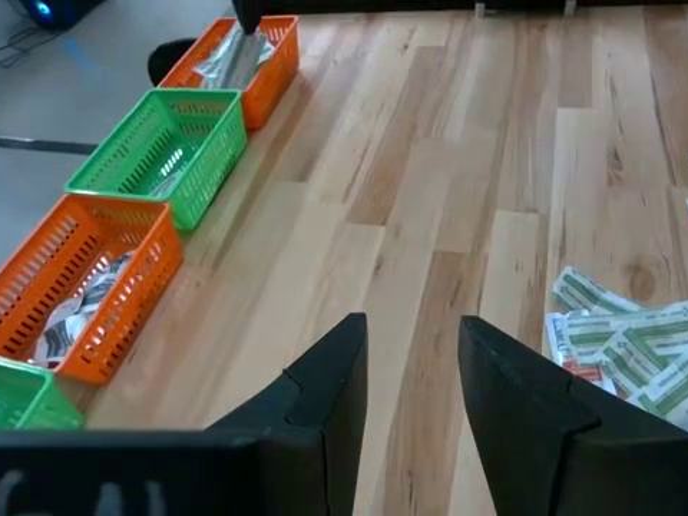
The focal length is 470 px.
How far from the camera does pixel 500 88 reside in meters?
0.478

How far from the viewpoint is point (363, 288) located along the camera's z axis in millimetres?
361

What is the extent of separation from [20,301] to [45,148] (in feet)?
7.252

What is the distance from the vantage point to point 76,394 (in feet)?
1.135

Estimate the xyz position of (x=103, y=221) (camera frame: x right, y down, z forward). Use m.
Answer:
(-0.214, -0.033, 0.430)

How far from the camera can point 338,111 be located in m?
0.509

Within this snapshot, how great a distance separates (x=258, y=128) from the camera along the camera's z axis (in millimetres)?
512

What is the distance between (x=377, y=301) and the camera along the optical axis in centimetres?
35.2

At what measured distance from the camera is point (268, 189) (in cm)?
45.4

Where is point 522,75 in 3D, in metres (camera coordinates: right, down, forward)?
(0.192, -0.196, 0.485)

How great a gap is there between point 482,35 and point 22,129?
8.331 feet

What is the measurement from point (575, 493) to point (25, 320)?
1.430ft

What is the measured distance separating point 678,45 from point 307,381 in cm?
58.5

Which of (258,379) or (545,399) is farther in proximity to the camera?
(258,379)

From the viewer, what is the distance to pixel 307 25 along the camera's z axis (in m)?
0.643

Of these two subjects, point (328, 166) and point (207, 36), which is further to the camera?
point (207, 36)

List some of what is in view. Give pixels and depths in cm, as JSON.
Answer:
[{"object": "green basket", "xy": [161, 149], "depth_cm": 50.6}]
